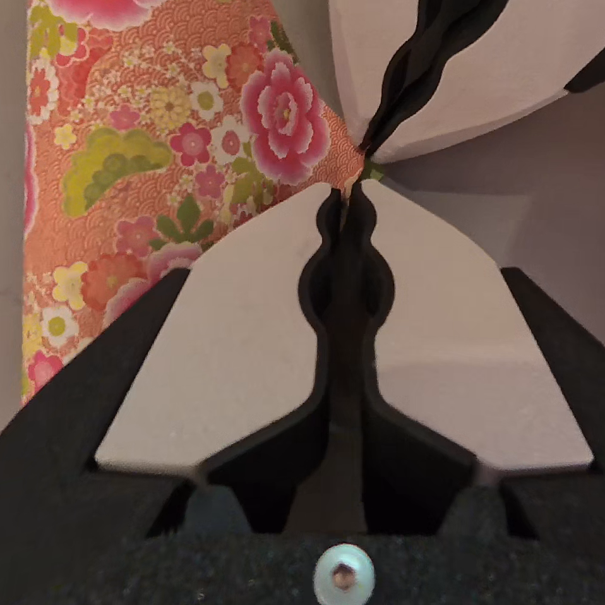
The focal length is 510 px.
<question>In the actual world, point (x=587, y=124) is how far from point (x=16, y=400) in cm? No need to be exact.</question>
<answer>18 centimeters</answer>
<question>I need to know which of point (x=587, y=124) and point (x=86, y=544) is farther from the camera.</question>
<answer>Point (x=587, y=124)</answer>
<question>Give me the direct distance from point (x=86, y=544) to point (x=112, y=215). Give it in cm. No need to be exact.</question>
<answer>7 centimeters</answer>
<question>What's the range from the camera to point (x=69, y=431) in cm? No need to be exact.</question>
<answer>7 centimeters</answer>
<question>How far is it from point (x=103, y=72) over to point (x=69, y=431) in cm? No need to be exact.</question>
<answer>7 centimeters</answer>
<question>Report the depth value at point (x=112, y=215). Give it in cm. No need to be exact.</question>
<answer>11 centimeters</answer>
